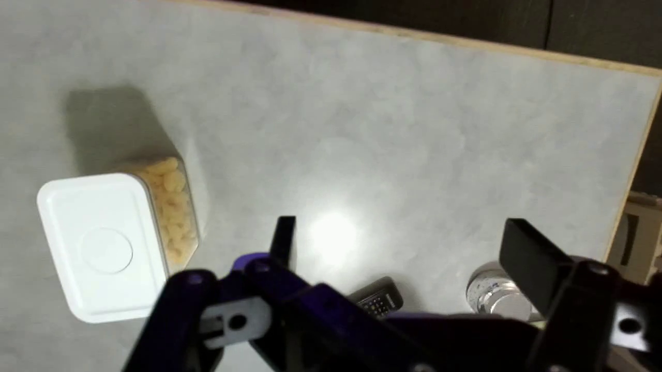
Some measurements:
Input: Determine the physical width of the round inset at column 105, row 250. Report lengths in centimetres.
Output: 5.1 cm.
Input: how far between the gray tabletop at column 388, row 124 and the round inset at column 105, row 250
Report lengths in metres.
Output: 0.376 m.
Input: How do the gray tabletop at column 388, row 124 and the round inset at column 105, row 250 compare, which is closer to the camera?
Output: The round inset.
